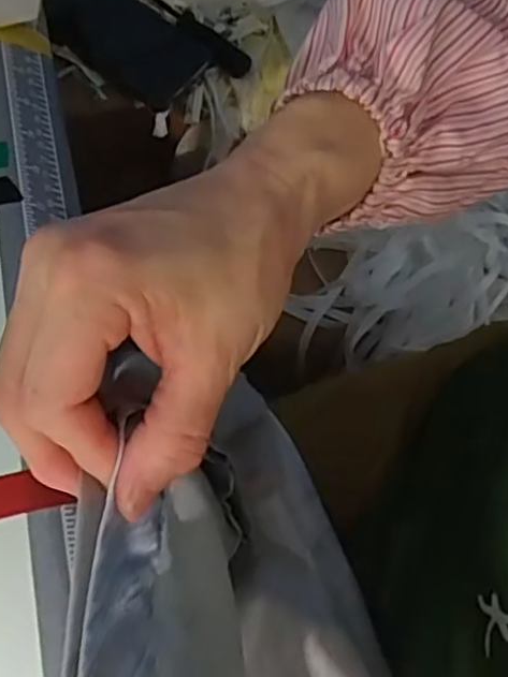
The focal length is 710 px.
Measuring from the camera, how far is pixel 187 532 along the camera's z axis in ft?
0.84

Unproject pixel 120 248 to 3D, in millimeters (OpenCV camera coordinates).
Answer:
(-38, -26, 199)

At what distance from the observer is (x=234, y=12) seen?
2.197 ft

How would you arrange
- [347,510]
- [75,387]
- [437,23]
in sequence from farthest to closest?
[347,510], [437,23], [75,387]

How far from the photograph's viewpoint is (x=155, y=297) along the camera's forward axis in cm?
20.1

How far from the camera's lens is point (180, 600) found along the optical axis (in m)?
0.25

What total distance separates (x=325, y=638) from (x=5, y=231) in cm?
28.6

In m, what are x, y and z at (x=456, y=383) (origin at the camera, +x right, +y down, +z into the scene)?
(0.128, 0.027, 0.461)

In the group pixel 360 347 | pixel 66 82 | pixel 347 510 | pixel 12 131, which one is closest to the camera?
pixel 12 131

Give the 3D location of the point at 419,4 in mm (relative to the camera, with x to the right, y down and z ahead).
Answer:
(62, -125, 257)

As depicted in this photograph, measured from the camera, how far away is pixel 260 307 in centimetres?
22.3

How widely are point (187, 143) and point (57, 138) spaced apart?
0.27 m

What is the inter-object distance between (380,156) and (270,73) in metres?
0.43

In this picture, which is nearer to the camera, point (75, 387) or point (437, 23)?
point (75, 387)

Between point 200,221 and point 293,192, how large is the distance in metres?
0.04

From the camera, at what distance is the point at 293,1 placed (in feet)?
2.17

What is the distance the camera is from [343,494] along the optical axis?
49.3 cm

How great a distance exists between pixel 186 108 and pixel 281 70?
0.330 ft

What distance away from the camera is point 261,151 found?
0.24m

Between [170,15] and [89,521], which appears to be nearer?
[89,521]

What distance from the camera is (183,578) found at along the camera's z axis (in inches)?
9.82

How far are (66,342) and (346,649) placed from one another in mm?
302

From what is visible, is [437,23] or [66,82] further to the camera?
[66,82]
